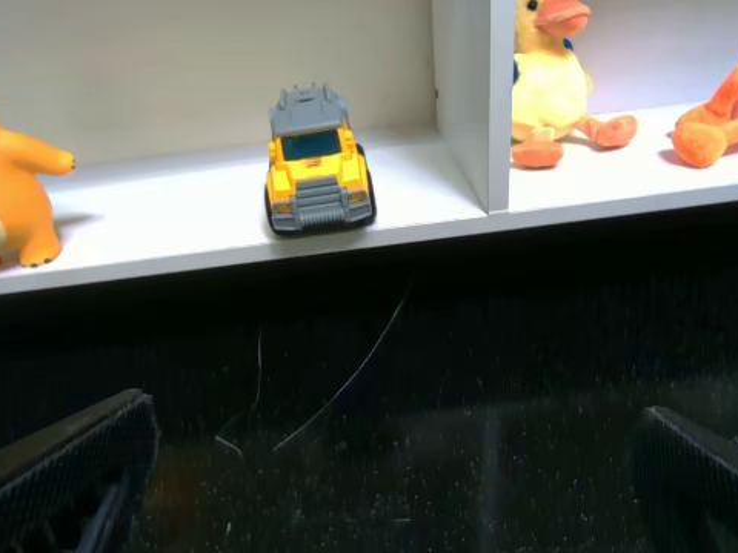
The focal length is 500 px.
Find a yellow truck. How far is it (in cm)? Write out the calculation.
Location: (319, 178)
Endpoints: (269, 164), (363, 152)
Apparent span = √((363 - 269)² + (164 - 152)²) = 95 px
Physical span ≈ 5.5 cm
Distance from the camera = focal length × physical span / apparent span = 500 × 5.5 / 95 = 28.9 cm
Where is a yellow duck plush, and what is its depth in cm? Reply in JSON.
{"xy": [551, 91], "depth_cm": 34.1}
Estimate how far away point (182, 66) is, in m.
0.416
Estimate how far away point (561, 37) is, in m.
0.330
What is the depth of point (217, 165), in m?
0.419
